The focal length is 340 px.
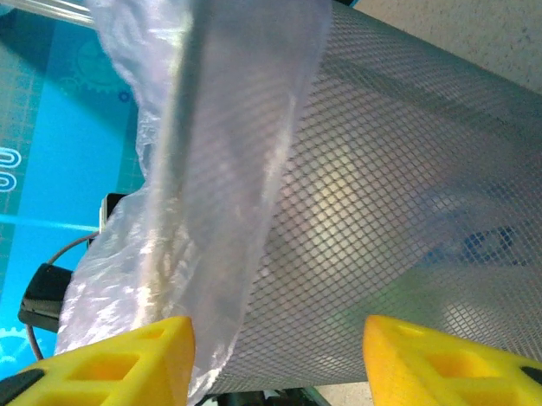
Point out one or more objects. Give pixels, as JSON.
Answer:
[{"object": "mesh wall", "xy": [384, 195]}]

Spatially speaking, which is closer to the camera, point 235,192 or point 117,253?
point 235,192

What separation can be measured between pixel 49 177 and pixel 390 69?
0.834 meters

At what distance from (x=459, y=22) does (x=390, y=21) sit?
6.22 inches

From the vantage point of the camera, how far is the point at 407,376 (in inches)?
2.51

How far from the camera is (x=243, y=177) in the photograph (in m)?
0.101

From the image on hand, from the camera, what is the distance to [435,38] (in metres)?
0.412

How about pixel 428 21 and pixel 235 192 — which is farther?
pixel 428 21

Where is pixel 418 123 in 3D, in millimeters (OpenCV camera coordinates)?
(57, -31, 130)

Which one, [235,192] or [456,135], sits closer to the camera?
[235,192]

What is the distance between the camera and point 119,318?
0.108 meters

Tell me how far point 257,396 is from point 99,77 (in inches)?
30.33

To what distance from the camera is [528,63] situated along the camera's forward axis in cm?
29.0

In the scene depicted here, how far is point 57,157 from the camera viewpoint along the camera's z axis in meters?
0.769

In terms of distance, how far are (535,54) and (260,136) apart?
0.313 metres

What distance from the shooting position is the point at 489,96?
6.09 inches

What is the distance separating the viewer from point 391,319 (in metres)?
0.084

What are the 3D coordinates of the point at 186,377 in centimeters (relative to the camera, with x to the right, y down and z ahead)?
(-2.2, 4.5, 8.6)
